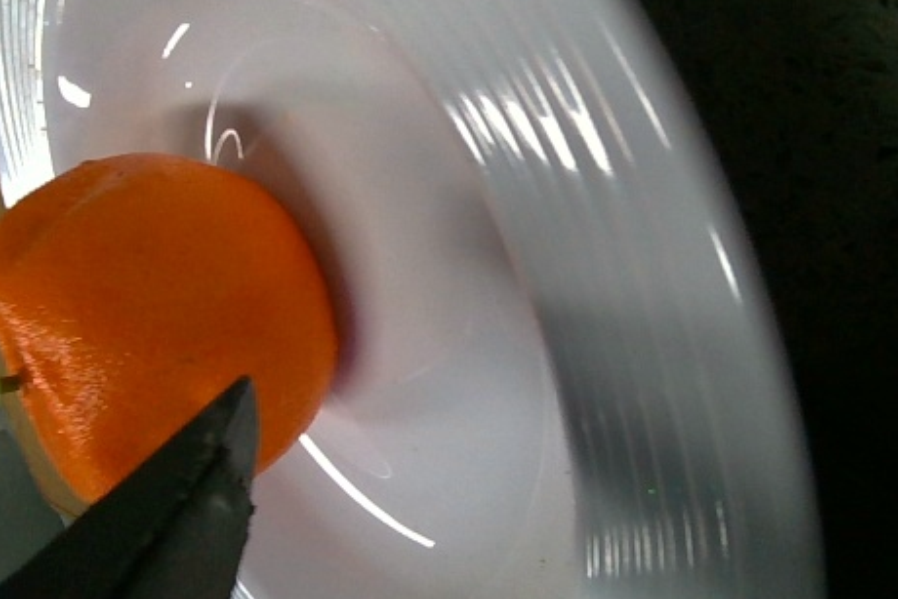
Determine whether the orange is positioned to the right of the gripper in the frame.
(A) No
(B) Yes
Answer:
A
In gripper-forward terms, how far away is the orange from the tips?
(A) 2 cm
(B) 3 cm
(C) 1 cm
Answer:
B
